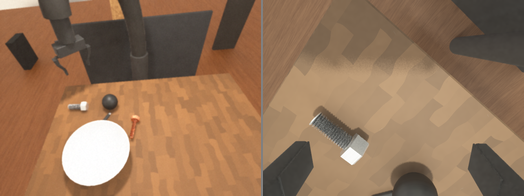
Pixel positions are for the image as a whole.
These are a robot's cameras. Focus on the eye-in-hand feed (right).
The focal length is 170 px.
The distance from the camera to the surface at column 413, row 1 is 850mm.
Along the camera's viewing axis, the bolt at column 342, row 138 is 198mm out.
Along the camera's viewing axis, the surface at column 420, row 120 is 212mm out.
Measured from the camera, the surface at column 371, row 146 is 225mm away.
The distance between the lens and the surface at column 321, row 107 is 209mm.
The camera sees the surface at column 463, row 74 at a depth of 959mm.
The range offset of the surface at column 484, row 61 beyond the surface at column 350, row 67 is 742mm.
